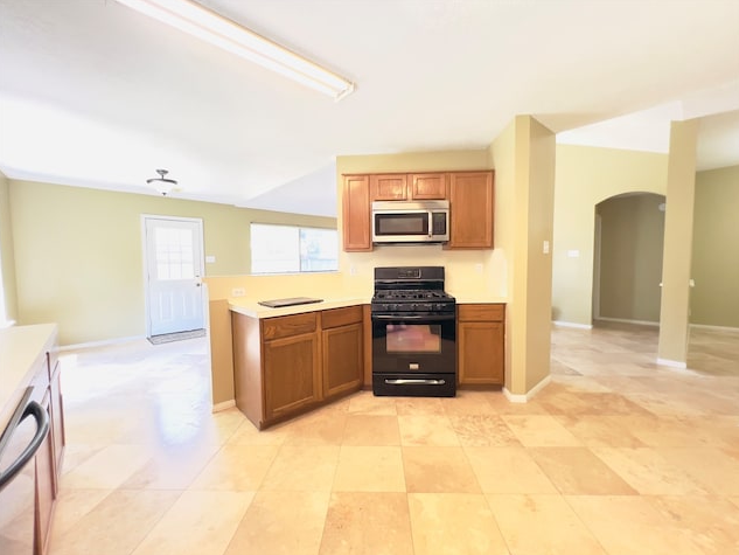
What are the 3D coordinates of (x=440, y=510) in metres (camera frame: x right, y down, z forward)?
(0.36, 1.16, 1.46)

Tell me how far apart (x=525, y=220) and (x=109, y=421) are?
3.79m

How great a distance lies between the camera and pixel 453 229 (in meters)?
2.99

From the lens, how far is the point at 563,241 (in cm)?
531

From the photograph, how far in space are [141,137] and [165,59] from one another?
1473mm

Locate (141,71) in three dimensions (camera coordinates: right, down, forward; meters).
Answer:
(-1.41, -1.27, 1.82)

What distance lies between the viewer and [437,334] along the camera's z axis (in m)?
2.67

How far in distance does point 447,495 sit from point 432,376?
116cm

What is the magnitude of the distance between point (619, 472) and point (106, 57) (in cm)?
379

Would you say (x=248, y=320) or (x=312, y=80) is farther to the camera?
(x=248, y=320)

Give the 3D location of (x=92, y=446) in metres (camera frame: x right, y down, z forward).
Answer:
(-1.90, 1.17, 2.02)

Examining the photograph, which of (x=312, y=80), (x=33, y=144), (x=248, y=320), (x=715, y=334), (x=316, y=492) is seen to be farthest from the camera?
(x=715, y=334)

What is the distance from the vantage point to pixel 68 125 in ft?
8.27

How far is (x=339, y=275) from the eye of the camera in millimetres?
3203

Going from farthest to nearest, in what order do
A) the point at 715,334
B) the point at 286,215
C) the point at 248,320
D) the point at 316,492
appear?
the point at 286,215 > the point at 715,334 > the point at 248,320 > the point at 316,492

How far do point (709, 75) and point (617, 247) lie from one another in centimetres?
453

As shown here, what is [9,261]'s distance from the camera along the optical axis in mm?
3792

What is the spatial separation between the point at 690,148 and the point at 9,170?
791 centimetres

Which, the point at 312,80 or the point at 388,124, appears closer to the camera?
the point at 312,80

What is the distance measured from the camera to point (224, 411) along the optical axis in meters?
2.50

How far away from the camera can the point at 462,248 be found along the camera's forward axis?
3.00 m

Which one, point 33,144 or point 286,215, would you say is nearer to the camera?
point 33,144

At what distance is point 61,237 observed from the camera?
13.9 feet
